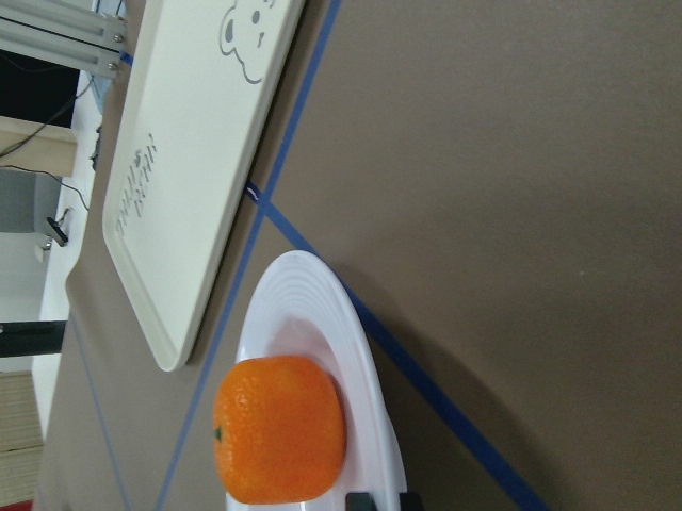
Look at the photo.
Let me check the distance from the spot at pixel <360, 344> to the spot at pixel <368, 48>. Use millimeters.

The real-world distance between the spot at pixel <360, 344> and the spot at pixel <368, 48> is approximately 166 mm.

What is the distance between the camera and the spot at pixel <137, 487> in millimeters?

Relative to the camera, the spot at pixel <137, 487> sits at a depth of 494 mm.

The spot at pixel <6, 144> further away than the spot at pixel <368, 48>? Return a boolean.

True

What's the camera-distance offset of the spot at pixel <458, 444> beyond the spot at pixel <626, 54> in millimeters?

Compared with the spot at pixel <626, 54>, the spot at pixel <458, 444> is farther from the lens by 44 mm.

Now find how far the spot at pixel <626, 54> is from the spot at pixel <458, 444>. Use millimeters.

The distance separating the spot at pixel <458, 444> and the spot at pixel <626, 54> is roughly 159 mm.

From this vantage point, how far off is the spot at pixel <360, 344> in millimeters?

The distance from the camera to the spot at pixel <360, 344> is 165 mm.

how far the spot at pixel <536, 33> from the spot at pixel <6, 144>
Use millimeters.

The distance of the spot at pixel <536, 33> from the spot at pixel <6, 144> is about 1266 mm.

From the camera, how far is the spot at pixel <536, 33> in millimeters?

The distance between the lens and the spot at pixel <536, 33> is 187 mm.

